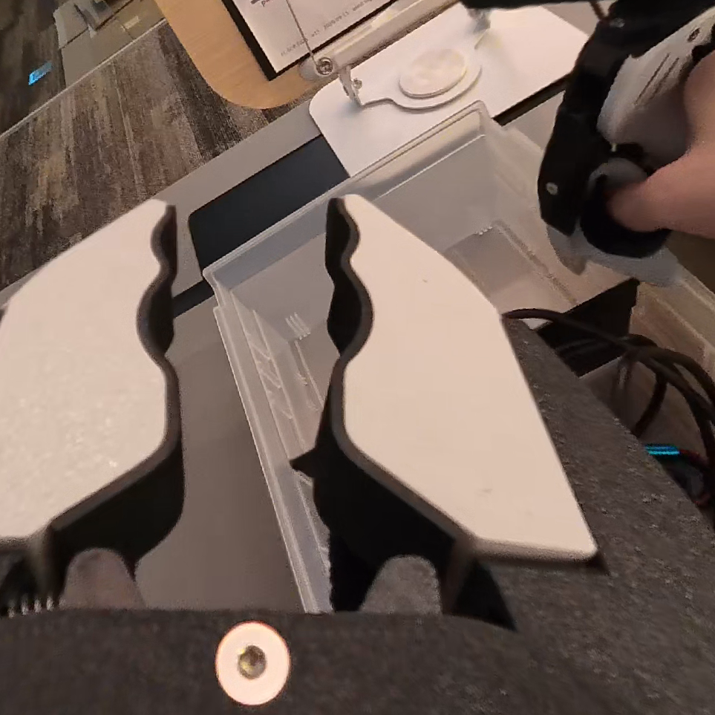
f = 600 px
- Where along the depth axis is the spot at pixel (217, 217), counting from the camera? Tell me briefly.
- Roughly 56.4 cm from the viewpoint.
- Out of the spot at pixel (571, 275) and the spot at pixel (390, 545), which one is the farther away? Tell me briefly.
- The spot at pixel (571, 275) lies farther out.
- The spot at pixel (266, 367) from the spot at pixel (639, 52), distance? Tell me briefly.
- approx 25.8 cm
- distance from camera to the spot at pixel (639, 52)? Tell me briefly.
- The spot at pixel (639, 52) sits about 21.7 cm away.
- hey which is further back, the spot at pixel (266, 367) or the spot at pixel (192, 328)
Tell me briefly.
- That would be the spot at pixel (192, 328).
- Depth of the spot at pixel (260, 578) from the viewer? Tell me briefly.
- I'd say 39.6 cm.
- Checking: how far is the spot at pixel (260, 578) from the spot at pixel (571, 275)? Tell me briefly.
- Around 27.4 cm, point to point.
